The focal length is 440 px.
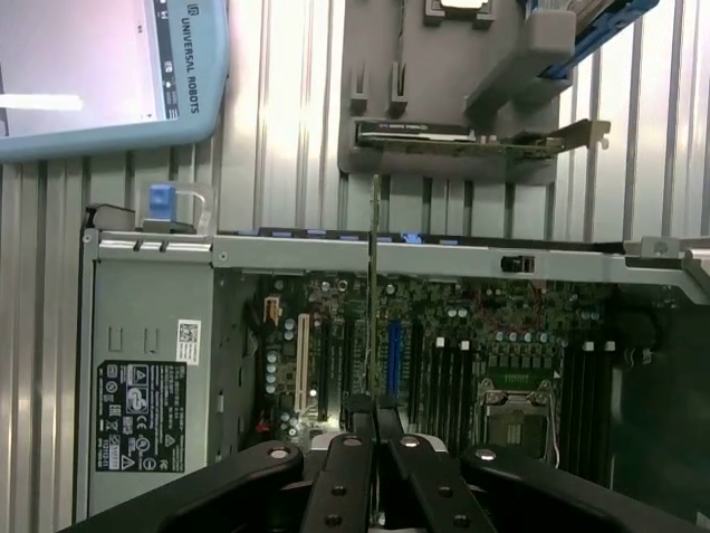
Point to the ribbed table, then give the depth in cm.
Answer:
[276,110], 41.1 cm

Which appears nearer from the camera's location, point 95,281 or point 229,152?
point 95,281

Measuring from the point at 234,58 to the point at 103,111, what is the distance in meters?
0.125

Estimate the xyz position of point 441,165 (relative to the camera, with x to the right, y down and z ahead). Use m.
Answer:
(0.081, -0.094, 0.411)

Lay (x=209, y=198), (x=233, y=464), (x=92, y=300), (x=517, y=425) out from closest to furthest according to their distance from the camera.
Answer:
1. (x=233, y=464)
2. (x=92, y=300)
3. (x=209, y=198)
4. (x=517, y=425)

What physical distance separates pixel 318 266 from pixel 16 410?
0.359 metres

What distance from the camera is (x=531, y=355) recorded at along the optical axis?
0.404 m

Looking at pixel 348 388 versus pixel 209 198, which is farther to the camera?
pixel 348 388

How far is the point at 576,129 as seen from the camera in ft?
1.042

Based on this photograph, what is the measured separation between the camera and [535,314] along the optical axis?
1.329 feet

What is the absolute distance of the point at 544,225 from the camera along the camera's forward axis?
425mm

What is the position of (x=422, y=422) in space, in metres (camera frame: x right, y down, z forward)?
(0.062, 0.143, 0.399)

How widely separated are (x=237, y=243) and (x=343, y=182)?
19.1cm

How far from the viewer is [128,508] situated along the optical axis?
7.5 cm

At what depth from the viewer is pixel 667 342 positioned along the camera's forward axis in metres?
0.345

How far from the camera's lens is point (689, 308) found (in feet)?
1.051

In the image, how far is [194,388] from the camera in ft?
0.815

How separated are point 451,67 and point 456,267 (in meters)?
0.249
